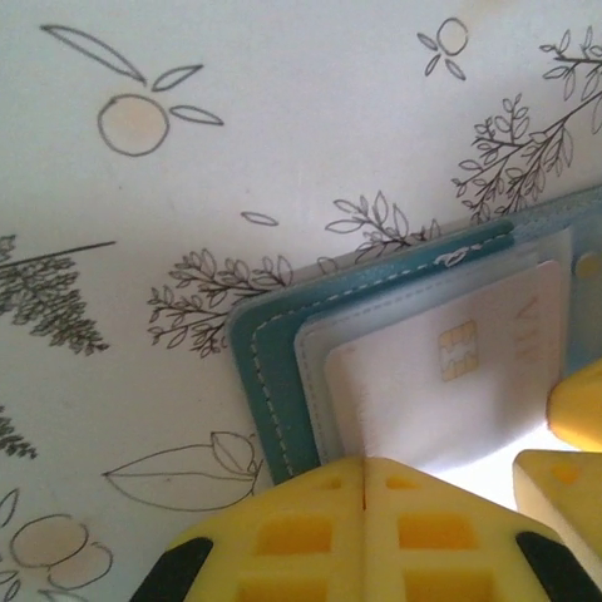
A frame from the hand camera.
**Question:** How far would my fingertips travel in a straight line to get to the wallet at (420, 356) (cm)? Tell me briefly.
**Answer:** 2.6 centimeters in a straight line.

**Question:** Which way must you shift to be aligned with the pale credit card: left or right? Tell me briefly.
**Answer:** Right, I think.

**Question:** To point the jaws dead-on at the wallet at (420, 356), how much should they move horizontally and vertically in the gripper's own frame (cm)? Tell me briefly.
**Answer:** It's 1.1 centimeters to the right and 2.3 centimeters up.

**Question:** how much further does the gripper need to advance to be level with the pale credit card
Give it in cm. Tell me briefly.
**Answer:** 1.0 centimeters along the approach axis.

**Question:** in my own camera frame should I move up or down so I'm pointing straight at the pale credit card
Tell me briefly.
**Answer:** Up, in the image.

